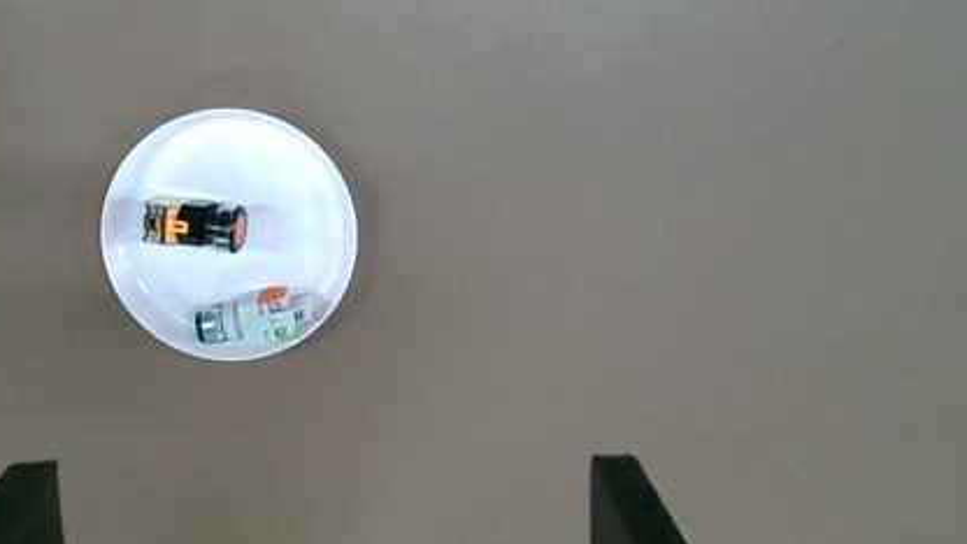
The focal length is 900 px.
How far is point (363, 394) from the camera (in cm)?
67.6
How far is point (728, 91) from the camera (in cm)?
65.4
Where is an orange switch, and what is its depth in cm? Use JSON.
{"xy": [194, 226], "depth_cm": 62.0}
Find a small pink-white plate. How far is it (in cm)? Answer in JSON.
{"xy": [310, 196], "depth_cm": 65.4}
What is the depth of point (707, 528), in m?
0.69
